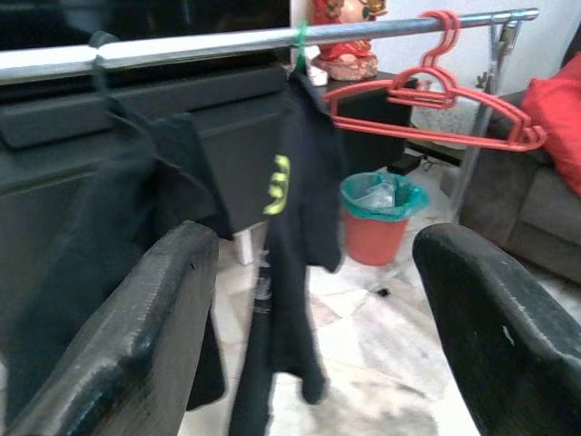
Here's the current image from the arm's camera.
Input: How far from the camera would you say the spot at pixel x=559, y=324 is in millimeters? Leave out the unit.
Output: 59
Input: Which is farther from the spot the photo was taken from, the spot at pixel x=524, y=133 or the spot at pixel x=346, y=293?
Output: spot at pixel x=346, y=293
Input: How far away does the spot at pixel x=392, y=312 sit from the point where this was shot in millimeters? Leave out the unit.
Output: 1124
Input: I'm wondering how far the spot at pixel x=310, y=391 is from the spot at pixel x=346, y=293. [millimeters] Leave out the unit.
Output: 765
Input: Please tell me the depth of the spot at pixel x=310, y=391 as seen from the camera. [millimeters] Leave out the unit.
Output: 442
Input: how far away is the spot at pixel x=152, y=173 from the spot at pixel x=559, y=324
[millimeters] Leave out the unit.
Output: 348
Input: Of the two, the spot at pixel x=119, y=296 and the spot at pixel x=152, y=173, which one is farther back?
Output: spot at pixel x=152, y=173
